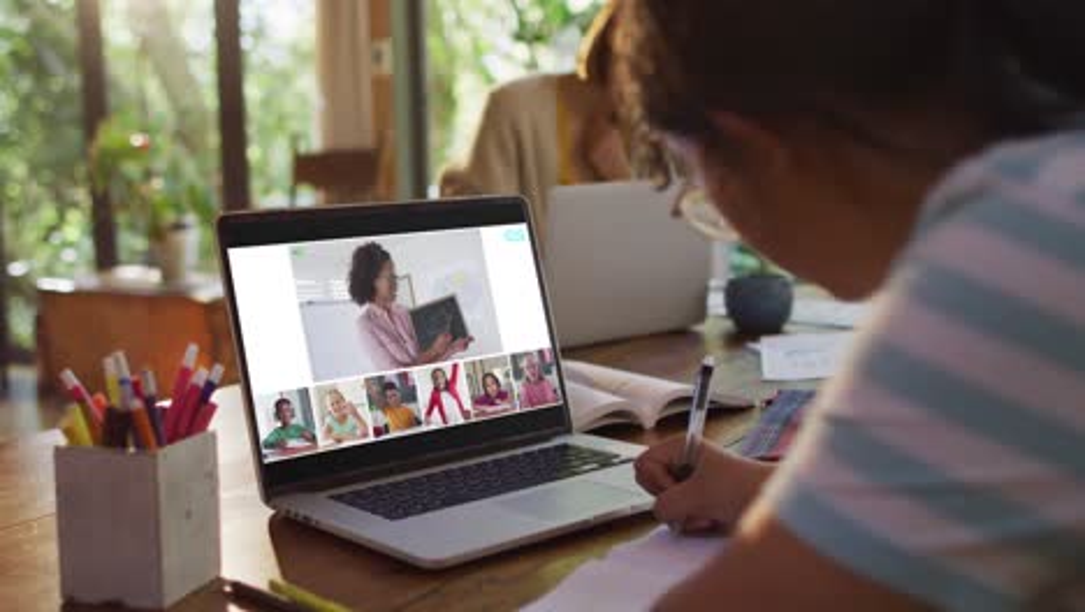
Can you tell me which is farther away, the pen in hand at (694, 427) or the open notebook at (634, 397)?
open notebook
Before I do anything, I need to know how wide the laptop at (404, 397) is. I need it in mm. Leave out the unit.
324
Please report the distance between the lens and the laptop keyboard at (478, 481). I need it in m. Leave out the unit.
1.597
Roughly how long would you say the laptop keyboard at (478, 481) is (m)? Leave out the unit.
0.258
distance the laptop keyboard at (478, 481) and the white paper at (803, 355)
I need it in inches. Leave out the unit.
26.9
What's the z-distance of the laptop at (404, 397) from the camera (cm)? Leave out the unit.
163.8
